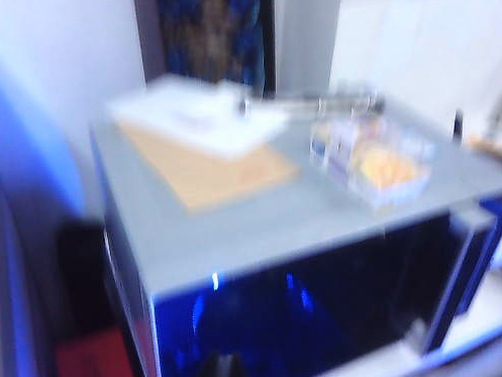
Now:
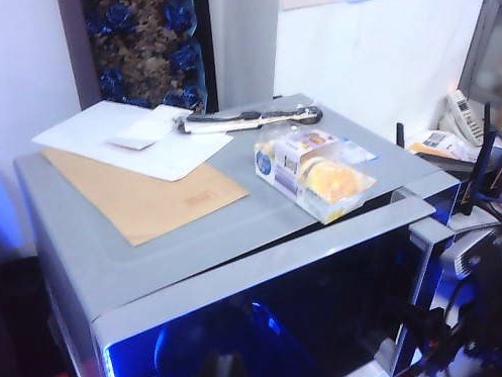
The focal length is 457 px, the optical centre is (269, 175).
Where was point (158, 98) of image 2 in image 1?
[218, 76]
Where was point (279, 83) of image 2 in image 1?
[337, 67]
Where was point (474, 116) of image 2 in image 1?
out of view
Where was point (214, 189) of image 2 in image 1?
[270, 166]
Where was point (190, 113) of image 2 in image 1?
[249, 90]
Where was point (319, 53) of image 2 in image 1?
[379, 38]
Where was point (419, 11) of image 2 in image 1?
[487, 0]
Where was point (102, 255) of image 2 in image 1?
[165, 218]
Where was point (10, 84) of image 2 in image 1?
[82, 56]
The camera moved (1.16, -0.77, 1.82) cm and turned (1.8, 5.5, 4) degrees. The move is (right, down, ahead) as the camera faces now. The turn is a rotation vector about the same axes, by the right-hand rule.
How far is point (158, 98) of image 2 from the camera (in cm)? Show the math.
In image 1: (218, 76)
Lens distortion: small
With the camera's turn undone = (218, 76) rotated by (-1.8, -5.5, -4) degrees = (167, 95)
Parallax in x = 167 - 158 = 9 px, too small to triangulate
Estimated depth ≈ 78.5 cm
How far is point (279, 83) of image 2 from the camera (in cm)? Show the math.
In image 1: (337, 67)
Lens distortion: small
With the camera's turn undone = (337, 67) rotated by (-1.8, -5.5, -4) degrees = (285, 80)
Parallax in x = 285 - 279 = 6 px, too small to triangulate
Estimated depth ≈ 86.5 cm
